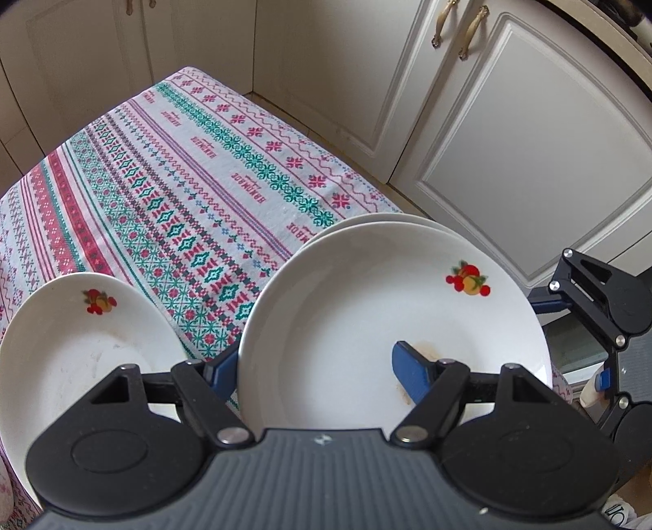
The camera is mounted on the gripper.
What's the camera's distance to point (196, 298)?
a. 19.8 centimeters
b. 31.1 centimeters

a.

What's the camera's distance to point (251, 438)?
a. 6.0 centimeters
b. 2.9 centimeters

a.

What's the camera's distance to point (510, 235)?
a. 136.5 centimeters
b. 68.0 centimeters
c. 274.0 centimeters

b.

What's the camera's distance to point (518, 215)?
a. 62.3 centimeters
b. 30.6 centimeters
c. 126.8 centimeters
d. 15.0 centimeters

a.

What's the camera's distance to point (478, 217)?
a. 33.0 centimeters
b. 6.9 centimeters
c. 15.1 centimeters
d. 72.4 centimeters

d.

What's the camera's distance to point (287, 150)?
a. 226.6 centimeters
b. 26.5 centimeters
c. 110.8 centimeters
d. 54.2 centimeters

b.

